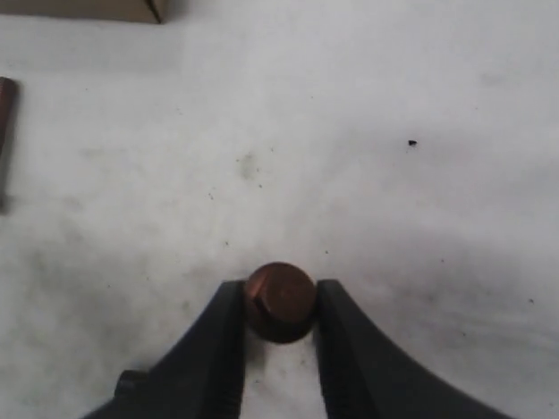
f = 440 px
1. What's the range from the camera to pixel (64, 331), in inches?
9.2 inches
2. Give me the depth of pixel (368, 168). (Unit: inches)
9.1 inches
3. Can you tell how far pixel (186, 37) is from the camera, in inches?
9.0 inches
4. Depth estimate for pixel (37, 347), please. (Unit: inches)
9.2 inches
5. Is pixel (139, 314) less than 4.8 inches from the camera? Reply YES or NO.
NO
